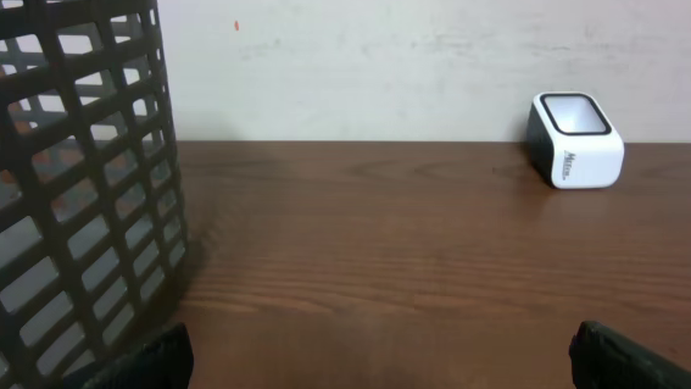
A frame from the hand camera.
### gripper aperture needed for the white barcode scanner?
approx. 0.115 m

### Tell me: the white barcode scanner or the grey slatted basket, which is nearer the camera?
the grey slatted basket

